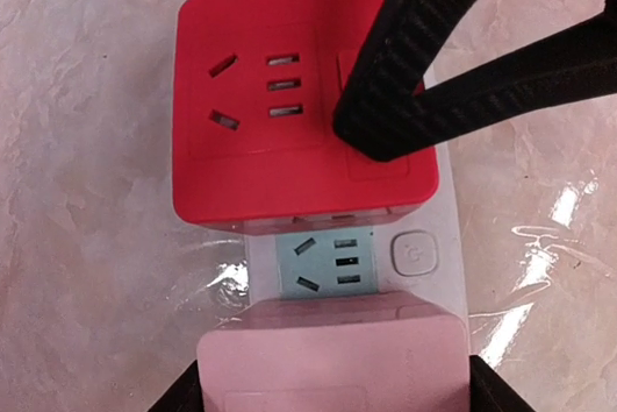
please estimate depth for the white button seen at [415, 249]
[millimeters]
139 mm
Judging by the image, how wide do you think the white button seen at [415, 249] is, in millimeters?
16 mm
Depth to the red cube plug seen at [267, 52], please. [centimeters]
9.2 cm
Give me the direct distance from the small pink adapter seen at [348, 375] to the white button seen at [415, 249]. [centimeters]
6.8 cm
